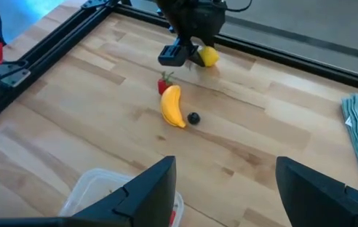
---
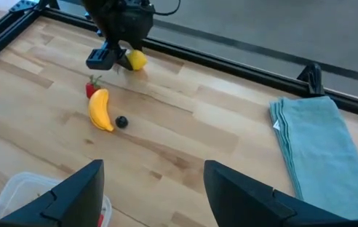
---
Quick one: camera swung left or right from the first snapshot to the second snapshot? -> Right
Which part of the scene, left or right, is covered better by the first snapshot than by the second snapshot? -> Left
